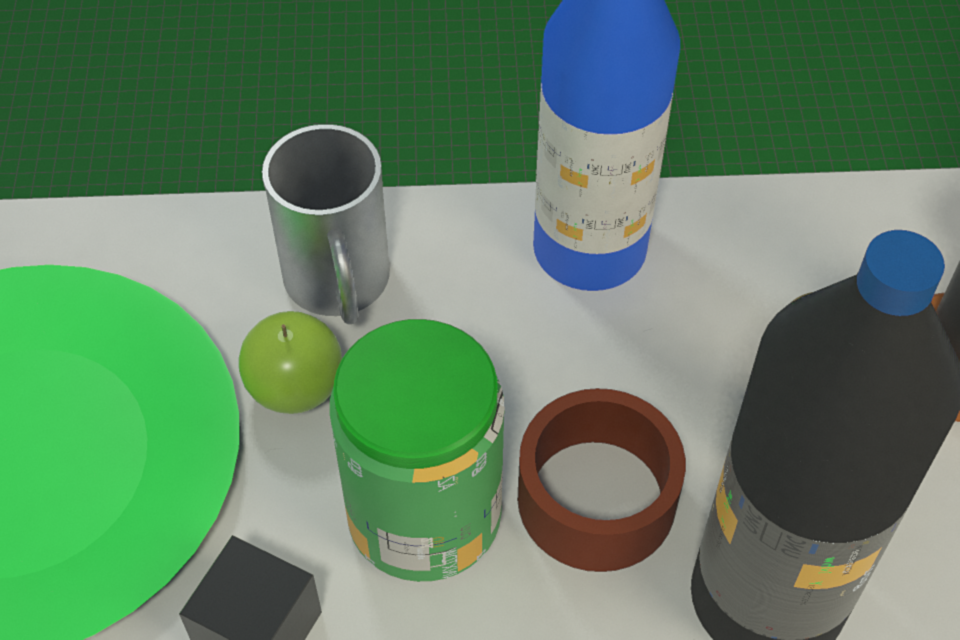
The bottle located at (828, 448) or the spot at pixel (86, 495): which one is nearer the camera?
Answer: the bottle located at (828, 448)
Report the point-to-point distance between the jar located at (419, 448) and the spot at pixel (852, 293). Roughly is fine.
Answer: 23 centimeters
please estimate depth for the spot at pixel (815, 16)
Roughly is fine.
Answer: 195 centimeters
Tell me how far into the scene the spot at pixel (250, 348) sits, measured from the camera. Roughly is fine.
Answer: 83 centimeters
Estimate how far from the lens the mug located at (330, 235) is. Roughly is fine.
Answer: 83 centimeters
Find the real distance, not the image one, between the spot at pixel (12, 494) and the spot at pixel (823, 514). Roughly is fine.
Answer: 47 centimeters
